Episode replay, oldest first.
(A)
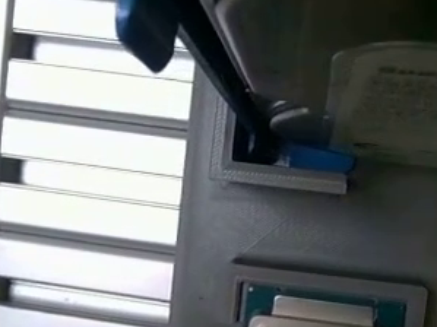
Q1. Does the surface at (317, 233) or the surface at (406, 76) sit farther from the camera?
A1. the surface at (317, 233)

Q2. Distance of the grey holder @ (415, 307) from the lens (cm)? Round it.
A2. roughly 16 centimetres

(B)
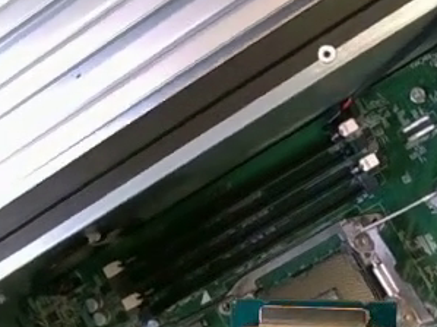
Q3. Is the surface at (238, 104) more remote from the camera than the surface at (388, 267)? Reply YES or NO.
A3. NO

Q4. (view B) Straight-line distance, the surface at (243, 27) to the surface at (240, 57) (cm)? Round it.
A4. roughly 19 centimetres

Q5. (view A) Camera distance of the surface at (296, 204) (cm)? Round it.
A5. roughly 17 centimetres

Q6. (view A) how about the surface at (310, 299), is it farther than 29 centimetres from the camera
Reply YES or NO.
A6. NO

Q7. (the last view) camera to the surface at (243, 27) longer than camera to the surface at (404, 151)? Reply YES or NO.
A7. YES

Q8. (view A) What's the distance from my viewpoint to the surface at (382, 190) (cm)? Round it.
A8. roughly 17 centimetres

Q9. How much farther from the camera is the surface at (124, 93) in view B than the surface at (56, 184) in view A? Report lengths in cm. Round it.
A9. 17 centimetres

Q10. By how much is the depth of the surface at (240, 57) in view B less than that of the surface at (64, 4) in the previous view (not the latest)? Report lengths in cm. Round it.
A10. 3 centimetres

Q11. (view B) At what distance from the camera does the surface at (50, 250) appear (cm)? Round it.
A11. roughly 18 centimetres

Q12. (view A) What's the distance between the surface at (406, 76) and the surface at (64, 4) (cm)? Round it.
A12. roughly 16 centimetres

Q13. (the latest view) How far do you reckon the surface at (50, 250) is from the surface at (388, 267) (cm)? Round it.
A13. roughly 18 centimetres

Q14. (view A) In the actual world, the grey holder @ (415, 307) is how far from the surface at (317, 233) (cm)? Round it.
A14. roughly 4 centimetres

